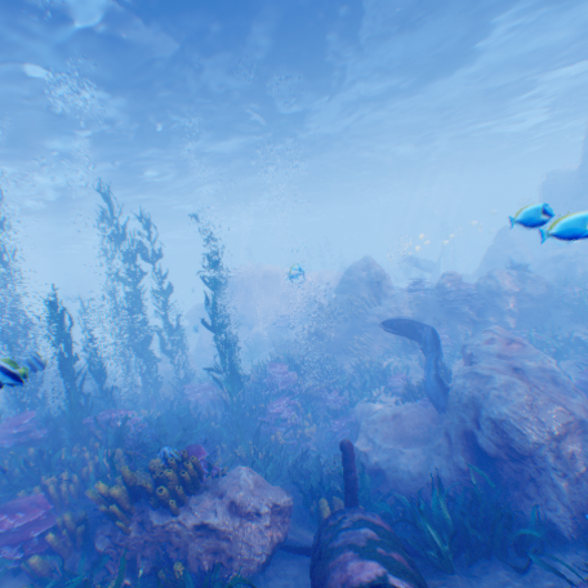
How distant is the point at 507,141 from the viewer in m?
38.0

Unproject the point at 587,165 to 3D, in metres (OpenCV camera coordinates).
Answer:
(17.49, -7.59, 26.68)

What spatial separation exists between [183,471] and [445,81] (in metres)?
22.7

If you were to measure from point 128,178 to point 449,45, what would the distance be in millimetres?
20189

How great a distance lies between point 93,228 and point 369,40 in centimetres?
3545

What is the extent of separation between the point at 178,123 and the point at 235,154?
6798mm

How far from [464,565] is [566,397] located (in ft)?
14.0

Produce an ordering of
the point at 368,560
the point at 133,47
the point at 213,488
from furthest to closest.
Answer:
the point at 133,47 → the point at 213,488 → the point at 368,560

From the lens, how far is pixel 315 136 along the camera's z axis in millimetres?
26531

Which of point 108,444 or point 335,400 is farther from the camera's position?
point 335,400

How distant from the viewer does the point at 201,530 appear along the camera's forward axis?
6158mm

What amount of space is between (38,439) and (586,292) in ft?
59.5

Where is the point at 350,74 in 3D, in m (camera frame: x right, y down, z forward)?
(2.37, -9.63, 19.05)

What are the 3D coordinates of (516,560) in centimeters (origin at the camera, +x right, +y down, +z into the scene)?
(317, 385, 596)

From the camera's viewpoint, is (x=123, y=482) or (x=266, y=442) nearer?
(x=123, y=482)

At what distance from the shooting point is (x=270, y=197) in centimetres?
4355

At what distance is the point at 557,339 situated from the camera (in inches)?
562

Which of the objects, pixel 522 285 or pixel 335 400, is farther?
pixel 522 285

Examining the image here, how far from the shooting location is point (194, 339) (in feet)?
105

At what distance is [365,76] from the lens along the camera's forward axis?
64.3 feet

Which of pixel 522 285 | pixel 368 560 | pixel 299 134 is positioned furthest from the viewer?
pixel 299 134

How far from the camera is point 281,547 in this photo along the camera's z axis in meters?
6.62

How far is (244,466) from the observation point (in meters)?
7.45
